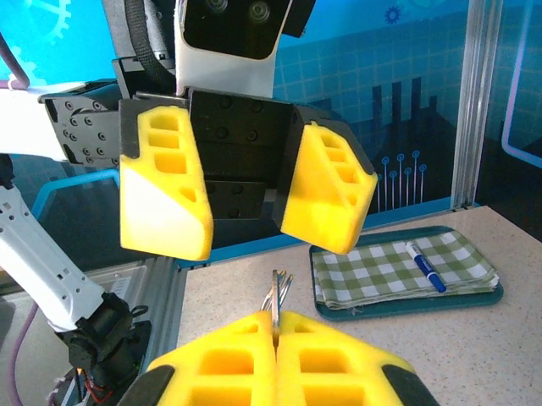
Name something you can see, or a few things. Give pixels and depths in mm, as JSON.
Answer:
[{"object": "blue pen", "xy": [423, 266], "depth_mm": 599}, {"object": "teal tray", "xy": [406, 306], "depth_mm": 548}]

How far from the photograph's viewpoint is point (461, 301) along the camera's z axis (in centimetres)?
53.7

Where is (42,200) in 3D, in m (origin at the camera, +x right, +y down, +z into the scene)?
(-0.499, -0.012, 0.713)

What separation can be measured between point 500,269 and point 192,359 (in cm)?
67.9

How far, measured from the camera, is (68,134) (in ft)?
0.832

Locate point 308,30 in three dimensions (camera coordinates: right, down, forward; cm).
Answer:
(6.9, -33.3, 62.1)

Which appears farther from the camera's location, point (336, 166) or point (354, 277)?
point (354, 277)

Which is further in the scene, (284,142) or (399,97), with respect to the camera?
(399,97)

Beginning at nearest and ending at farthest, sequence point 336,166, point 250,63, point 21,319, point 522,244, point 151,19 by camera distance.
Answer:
point 336,166
point 250,63
point 151,19
point 522,244
point 21,319

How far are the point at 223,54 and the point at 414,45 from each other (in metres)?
0.645

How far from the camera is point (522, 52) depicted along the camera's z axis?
0.593m

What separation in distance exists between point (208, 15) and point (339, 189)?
89 mm

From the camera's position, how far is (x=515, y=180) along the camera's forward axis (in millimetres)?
667

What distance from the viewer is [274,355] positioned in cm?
6.7

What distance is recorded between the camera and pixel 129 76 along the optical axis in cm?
23.1

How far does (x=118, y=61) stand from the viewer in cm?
22.7

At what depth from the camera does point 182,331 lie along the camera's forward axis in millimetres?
591

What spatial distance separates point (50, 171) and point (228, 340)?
770 millimetres
